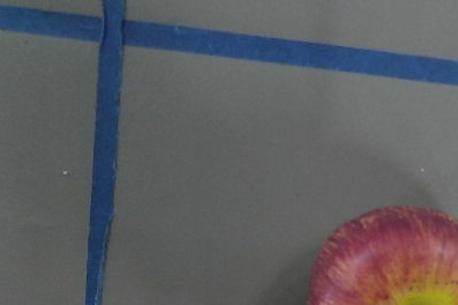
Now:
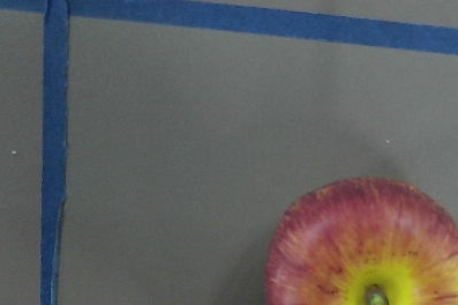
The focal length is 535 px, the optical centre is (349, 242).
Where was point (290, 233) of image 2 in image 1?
[338, 261]
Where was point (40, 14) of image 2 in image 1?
[96, 43]
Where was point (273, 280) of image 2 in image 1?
[321, 304]
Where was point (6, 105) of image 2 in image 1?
[59, 128]
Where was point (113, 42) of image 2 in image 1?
[164, 70]
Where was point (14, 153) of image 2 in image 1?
[65, 173]
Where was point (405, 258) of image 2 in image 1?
[448, 286]
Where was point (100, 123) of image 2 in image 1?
[149, 146]
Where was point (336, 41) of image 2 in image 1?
[376, 74]
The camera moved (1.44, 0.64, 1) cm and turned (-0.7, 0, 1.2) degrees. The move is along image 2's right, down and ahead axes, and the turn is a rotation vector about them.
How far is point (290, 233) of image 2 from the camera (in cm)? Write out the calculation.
Same point in image 1: (338, 261)
Lens distortion: small
Without the rotation = (338, 261) rotated by (0.7, 0, -1.2) degrees = (338, 255)
Shift in x = 338 − 290 = 48 px
Pixels from centre = 338 − 349 = -11 px
Depth = (focal length × move right − pixels from centre × move ahead) ÷ shift = (535 × 1.44 − (-11) × 1) ÷ 48 = (770.4 − (-11)) ÷ 48 = 781.4 ÷ 48 = 16.3 cm
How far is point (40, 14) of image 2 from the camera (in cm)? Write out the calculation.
Same point in image 1: (96, 43)
Lens distortion: small
Without the rotation = (96, 43) rotated by (0.7, 0, -1.2) degrees = (91, 41)
Shift in x = 91 − 40 = 51 px
Pixels from centre = 91 − 349 = -258 px
Depth = (focal length × move right − pixels from centre × move ahead) ÷ shift = (535 × 1.44 − (-258) × 1) ÷ 51 = (770.4 − (-258)) ÷ 51 = 1028.4 ÷ 51 = 20.2 cm
